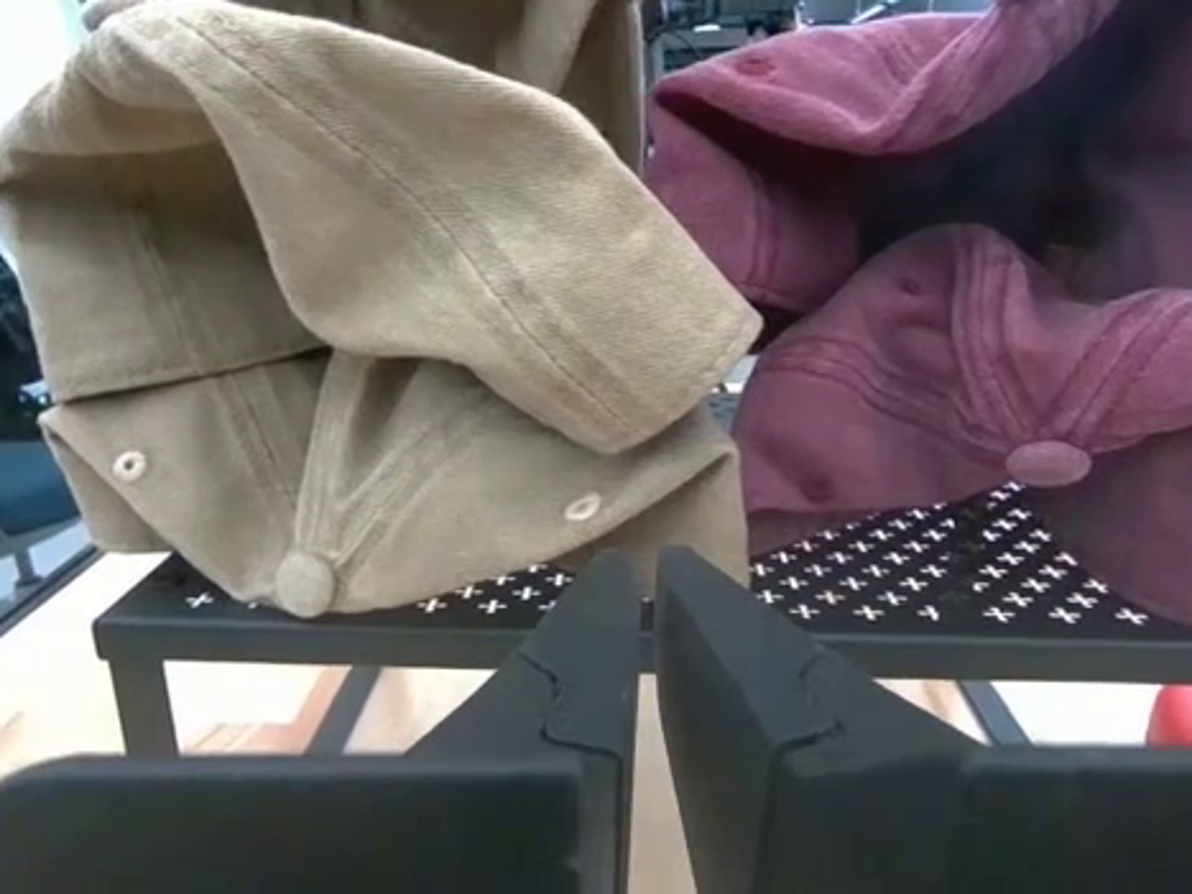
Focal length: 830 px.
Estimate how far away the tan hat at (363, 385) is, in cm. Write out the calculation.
Actual size ≈ 14.3 cm
Endpoints: (352, 609), (382, 40)
Size in the image = sqrt((382 - 352)^2 + (609 - 40)^2) = 570 px
Depth = focal length * actual size / size in the image = 830 * 14.3 / 570 = 20.8 cm
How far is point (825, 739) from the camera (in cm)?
6.1
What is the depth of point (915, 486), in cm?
25.6
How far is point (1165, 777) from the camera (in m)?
0.04
